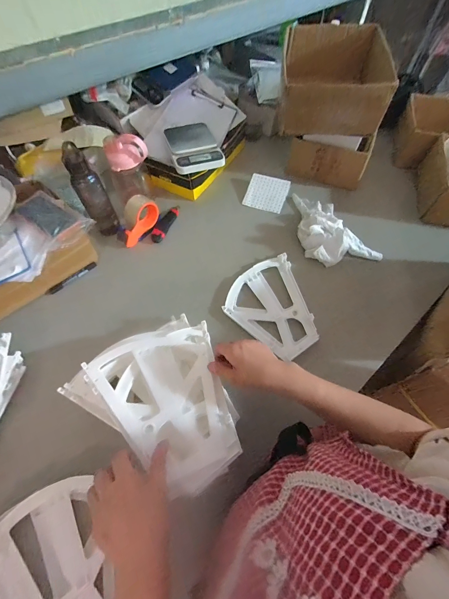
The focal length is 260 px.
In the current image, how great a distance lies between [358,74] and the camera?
2.573 feet

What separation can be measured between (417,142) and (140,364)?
109.0 centimetres

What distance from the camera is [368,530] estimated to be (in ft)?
0.659

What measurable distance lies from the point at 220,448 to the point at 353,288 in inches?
20.45

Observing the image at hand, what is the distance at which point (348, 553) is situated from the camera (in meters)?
0.195

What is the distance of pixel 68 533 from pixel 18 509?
0.102 meters

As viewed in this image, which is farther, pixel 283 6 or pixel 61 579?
pixel 283 6

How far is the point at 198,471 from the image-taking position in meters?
0.381

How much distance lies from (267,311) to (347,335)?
215 millimetres

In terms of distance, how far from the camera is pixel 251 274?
2.293 feet

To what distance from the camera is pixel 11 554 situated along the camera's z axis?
42.4 centimetres

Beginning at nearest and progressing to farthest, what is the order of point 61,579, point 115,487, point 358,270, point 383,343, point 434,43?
1. point 115,487
2. point 61,579
3. point 383,343
4. point 358,270
5. point 434,43

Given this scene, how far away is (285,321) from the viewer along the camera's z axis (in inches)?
24.75

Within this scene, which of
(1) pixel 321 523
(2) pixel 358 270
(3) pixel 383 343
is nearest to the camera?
(1) pixel 321 523

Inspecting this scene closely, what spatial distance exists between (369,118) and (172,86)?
61.5 centimetres

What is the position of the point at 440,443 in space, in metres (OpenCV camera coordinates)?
(0.251, 0.167, 0.307)

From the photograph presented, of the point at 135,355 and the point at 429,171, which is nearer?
the point at 135,355

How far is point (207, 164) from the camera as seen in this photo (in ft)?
2.520

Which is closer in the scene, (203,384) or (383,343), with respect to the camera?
(203,384)

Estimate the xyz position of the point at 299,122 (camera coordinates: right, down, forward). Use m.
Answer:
(0.226, -0.535, 0.796)

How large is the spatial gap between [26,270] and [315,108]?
2.786ft

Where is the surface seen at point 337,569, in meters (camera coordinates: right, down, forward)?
(0.082, 0.196, 0.192)

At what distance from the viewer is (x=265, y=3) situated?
869 mm
